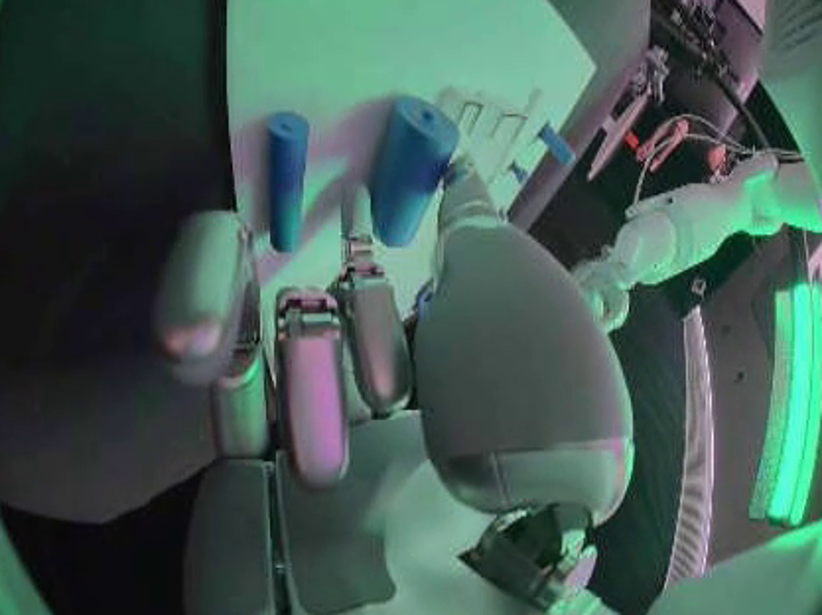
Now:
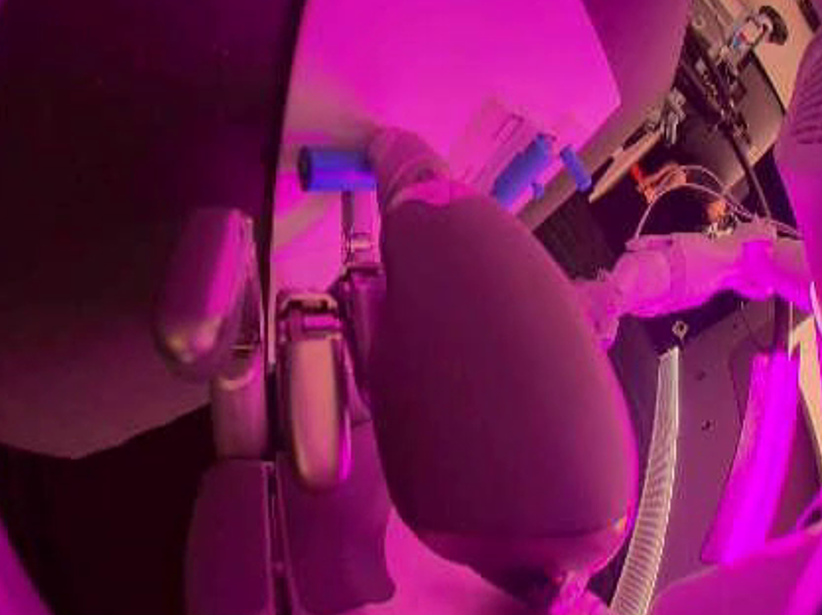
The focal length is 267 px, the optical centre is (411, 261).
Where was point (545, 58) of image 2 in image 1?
[496, 37]
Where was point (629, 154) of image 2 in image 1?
[621, 123]
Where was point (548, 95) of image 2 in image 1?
[511, 75]
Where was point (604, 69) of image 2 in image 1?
[567, 37]
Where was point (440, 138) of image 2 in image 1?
hidden
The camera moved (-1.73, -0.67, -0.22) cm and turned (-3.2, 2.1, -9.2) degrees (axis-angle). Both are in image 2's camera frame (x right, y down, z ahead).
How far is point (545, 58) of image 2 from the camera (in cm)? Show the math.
Match in image 1: (496, 37)
Lens distortion: too large to triangulate
Estimated depth ~ 12.9 cm
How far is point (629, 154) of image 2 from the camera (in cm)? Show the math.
Match in image 1: (621, 123)
Lens distortion: too large to triangulate
Estimated depth ~ 125.0 cm
